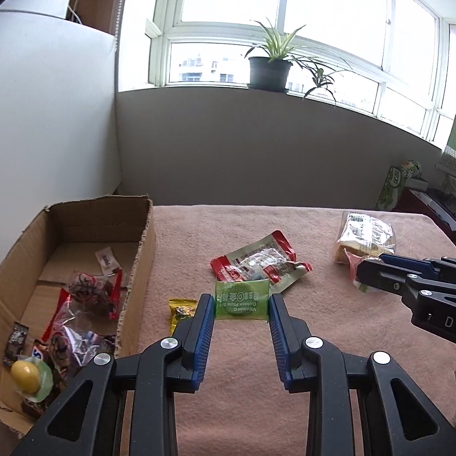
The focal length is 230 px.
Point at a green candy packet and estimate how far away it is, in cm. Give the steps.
Position in the image: (242, 301)
Opposite edges: (242, 281), (242, 319)
Size in pixels = 319 - 281 = 38 px
Real size ≈ 2.1 cm
Depth = focal length × real size / size in pixels = 230 × 2.1 / 38 = 12.7 cm
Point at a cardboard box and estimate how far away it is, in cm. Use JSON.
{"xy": [135, 262], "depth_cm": 16.3}
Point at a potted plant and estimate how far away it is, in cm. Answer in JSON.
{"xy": [270, 69], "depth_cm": 56.0}
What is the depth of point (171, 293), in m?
0.220
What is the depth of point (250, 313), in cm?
11.3
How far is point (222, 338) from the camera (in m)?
0.189
